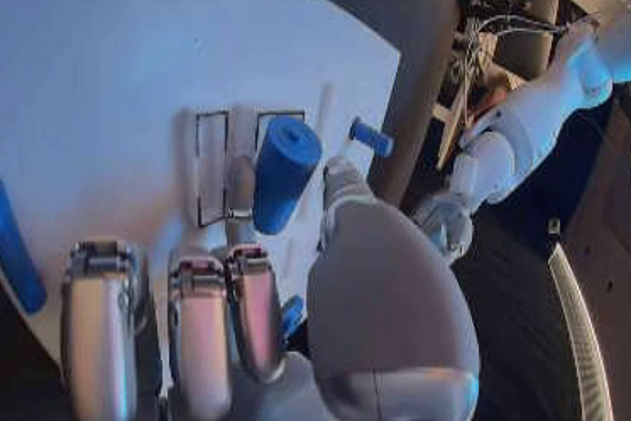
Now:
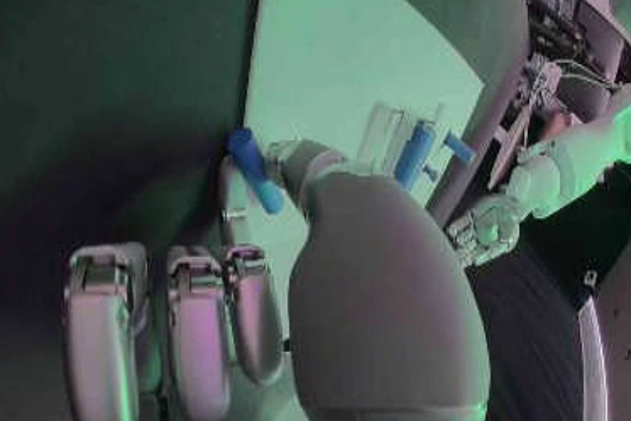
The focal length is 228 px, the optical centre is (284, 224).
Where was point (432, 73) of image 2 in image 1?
[294, 43]
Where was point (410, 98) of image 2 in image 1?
[256, 89]
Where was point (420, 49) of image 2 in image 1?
[252, 10]
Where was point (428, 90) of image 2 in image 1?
[295, 69]
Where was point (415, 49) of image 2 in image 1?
[239, 12]
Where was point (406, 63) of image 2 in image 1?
[225, 37]
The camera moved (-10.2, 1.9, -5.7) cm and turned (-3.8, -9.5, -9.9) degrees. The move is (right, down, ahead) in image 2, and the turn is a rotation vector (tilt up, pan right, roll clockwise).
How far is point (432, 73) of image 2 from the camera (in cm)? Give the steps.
In image 1: (294, 43)
Lens distortion: too large to triangulate
Estimated depth ~ 18.1 cm
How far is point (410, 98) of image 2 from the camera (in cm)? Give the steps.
In image 1: (256, 89)
Lens distortion: too large to triangulate
Estimated depth ~ 18.3 cm
